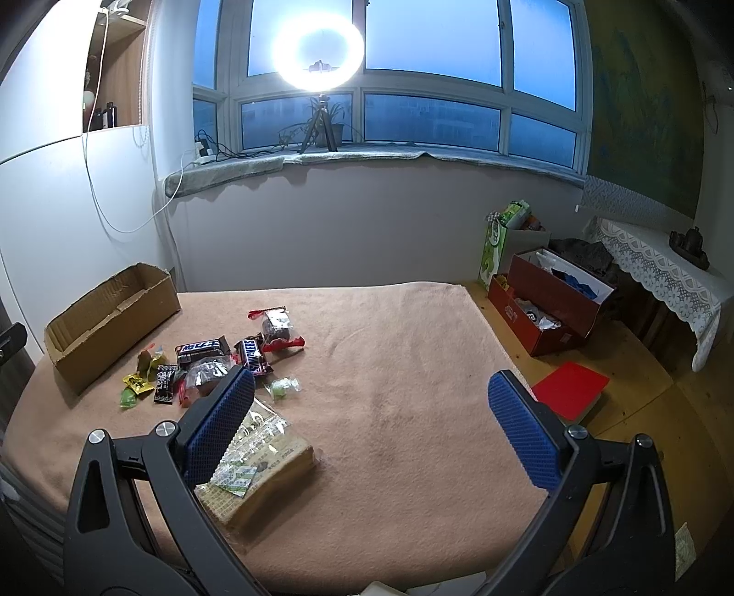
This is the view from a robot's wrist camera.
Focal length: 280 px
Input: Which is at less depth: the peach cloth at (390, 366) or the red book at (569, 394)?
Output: the peach cloth
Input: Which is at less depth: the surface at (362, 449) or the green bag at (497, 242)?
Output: the surface at (362, 449)
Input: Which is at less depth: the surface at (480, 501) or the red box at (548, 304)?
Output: the surface at (480, 501)
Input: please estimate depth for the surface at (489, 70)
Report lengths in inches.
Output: 46.9 inches
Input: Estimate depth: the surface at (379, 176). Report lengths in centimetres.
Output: 77.4 centimetres
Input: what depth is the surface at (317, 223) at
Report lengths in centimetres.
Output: 82.7 centimetres
